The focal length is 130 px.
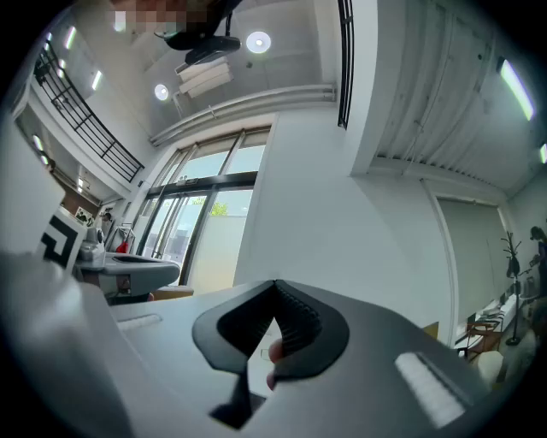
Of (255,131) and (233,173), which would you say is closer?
(233,173)

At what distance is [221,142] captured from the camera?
10.586 ft

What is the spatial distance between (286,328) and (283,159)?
1.869 meters

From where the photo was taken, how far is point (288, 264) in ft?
3.591

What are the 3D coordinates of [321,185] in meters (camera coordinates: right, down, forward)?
(0.525, -0.359, 1.396)

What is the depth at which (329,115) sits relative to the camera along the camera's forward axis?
215.1 centimetres

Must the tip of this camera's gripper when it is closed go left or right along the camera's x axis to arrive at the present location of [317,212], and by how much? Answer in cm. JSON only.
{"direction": "right", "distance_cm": 42.8}

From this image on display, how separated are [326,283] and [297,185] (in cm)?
106.4

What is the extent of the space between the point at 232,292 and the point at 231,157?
292.7 cm

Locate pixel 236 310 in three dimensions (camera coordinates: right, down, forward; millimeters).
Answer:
(-23, 54, 64)

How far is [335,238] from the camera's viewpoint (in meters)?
1.109

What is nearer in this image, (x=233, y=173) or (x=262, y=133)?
(x=233, y=173)

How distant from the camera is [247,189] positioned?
81.26 inches

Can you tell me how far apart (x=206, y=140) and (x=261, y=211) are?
3721 mm

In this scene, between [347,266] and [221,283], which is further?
[221,283]

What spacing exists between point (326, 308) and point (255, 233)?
126.2cm

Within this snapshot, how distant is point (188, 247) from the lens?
1.715 meters

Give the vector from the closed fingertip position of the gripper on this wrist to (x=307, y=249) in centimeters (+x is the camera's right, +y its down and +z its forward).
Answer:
(29.2, 24.1, 101.5)

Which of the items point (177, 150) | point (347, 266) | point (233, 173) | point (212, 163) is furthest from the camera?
point (177, 150)

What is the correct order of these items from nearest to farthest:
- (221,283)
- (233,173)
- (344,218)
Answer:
1. (344,218)
2. (221,283)
3. (233,173)

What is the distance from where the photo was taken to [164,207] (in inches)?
93.36

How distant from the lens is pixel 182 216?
2.101m

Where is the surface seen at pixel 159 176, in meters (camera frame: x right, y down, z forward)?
(-3.639, -1.256, 3.128)

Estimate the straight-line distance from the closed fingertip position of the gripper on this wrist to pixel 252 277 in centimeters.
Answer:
113.5

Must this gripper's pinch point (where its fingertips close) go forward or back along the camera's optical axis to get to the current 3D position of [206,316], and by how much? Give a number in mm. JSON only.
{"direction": "back", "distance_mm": 55}

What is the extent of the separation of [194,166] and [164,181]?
111.9cm

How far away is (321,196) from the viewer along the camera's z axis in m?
1.332
